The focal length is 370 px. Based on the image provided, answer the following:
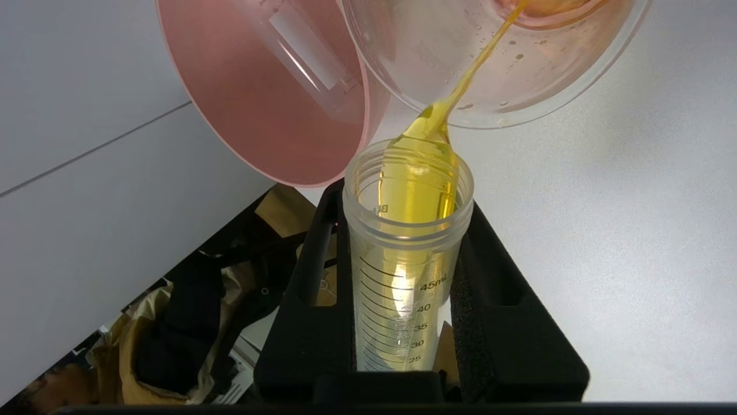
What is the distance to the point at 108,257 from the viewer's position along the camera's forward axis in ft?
1.565

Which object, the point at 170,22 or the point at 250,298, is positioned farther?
the point at 250,298

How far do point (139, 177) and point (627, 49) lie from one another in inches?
17.87

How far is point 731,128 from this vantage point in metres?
0.165

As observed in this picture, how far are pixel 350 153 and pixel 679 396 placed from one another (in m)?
0.296

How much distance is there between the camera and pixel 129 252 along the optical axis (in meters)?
0.516

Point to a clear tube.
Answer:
(308, 55)

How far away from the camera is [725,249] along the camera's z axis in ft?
0.640

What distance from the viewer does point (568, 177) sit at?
0.724 ft

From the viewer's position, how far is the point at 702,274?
0.209 meters

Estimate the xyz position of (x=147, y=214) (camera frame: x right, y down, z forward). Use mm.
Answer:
(-288, 12, 488)

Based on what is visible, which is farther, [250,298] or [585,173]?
[250,298]

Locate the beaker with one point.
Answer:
(495, 75)

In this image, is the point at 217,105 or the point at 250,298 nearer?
the point at 217,105

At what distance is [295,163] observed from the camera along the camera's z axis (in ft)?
0.816

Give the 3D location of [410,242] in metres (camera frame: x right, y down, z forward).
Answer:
(0.011, 0.009, 0.090)

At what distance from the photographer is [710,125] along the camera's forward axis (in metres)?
0.169

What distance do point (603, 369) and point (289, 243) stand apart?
0.950 m

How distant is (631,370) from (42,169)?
1.624 ft
